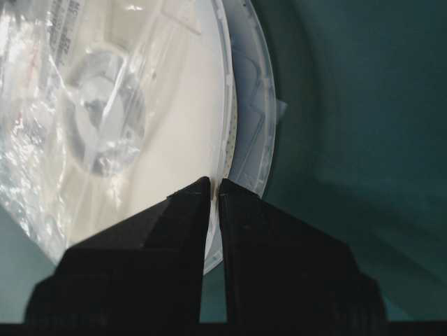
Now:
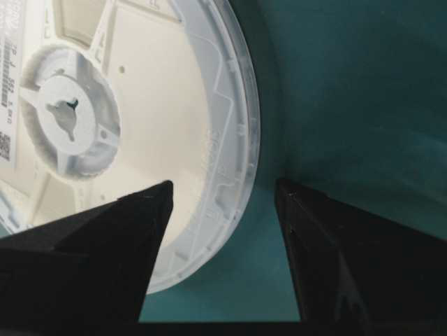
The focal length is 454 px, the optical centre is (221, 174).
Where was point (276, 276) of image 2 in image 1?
out of view
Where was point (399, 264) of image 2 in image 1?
on the gripper
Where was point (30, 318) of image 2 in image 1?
on the gripper
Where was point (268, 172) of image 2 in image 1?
moved
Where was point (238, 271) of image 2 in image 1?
out of view
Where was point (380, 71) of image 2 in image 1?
out of view
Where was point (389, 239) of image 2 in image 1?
on the gripper
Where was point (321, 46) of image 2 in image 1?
out of view
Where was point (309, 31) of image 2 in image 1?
out of view
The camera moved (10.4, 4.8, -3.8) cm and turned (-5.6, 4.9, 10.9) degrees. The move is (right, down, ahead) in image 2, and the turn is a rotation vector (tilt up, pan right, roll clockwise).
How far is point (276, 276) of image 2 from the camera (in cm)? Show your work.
Same point in image 1: out of view, so can't triangulate
Estimated depth ~ 18.1 cm
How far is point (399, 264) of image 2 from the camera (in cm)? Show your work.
Same point in image 1: it moves with the camera, so can't triangulate
Estimated depth ~ 7.9 cm
